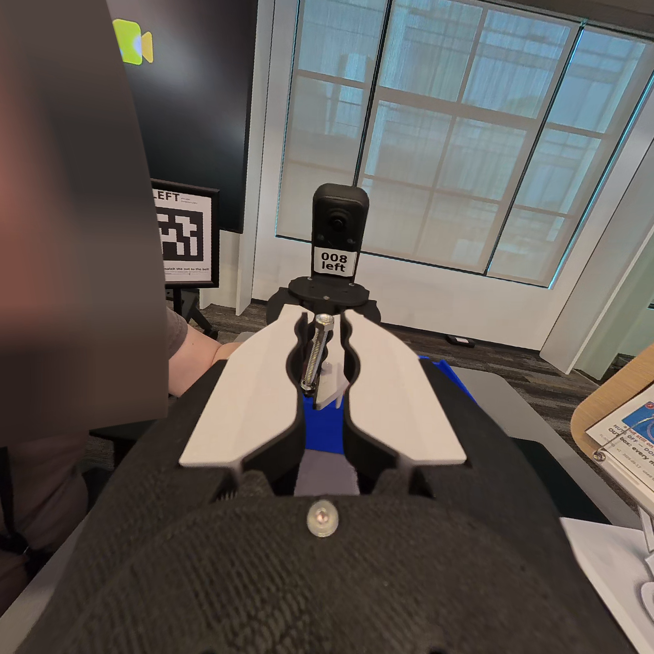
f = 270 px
In this image, the depth of the spot at pixel (373, 38) is roughly 2.26 m.
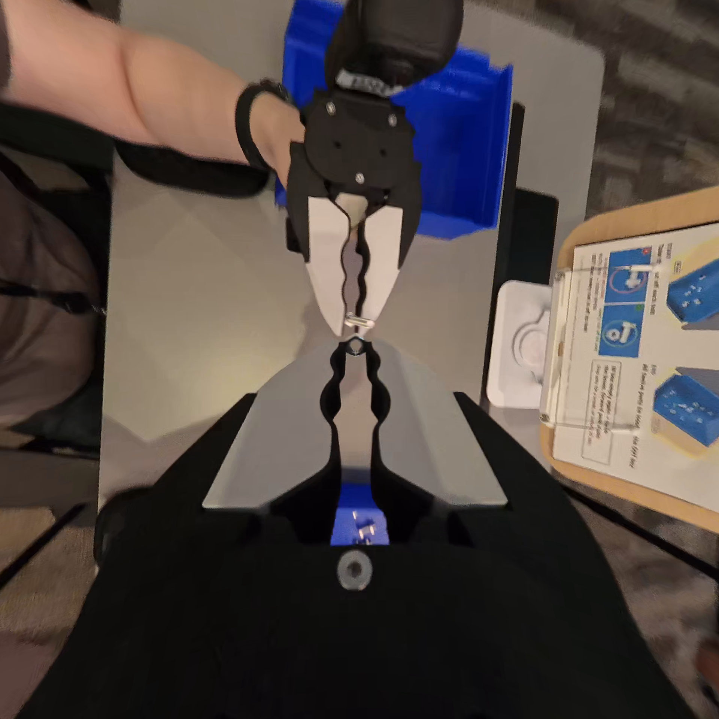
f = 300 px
In this image, the depth of the spot at pixel (333, 143) is roughly 0.19 m.
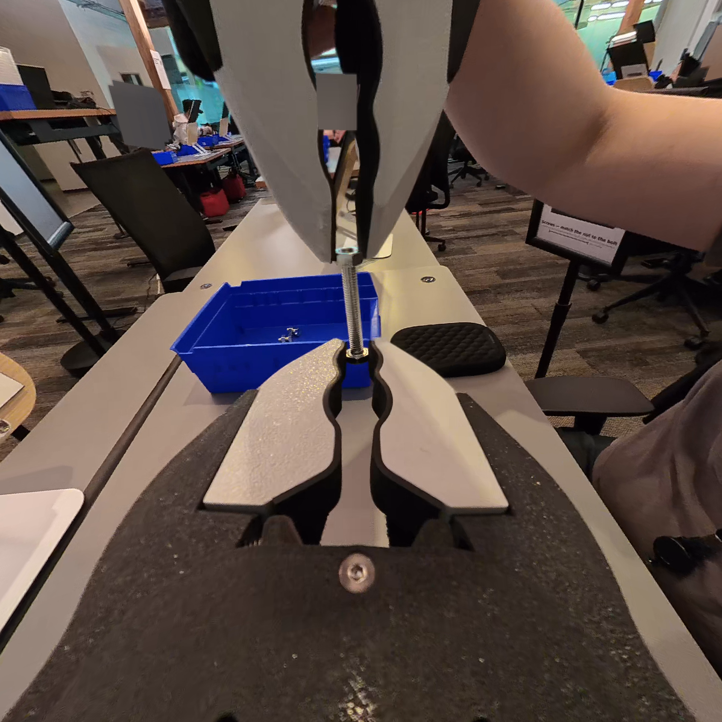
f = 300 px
In this image, the depth of the spot at pixel (109, 279) is roughly 2.83 m.
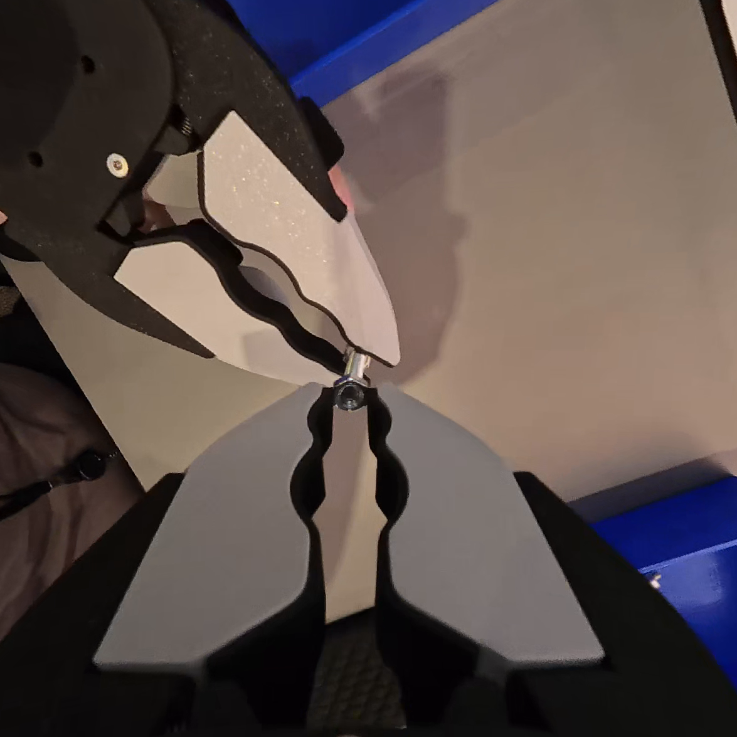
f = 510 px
In this image, the depth of the spot at pixel (555, 311) is roughly 0.43 m.
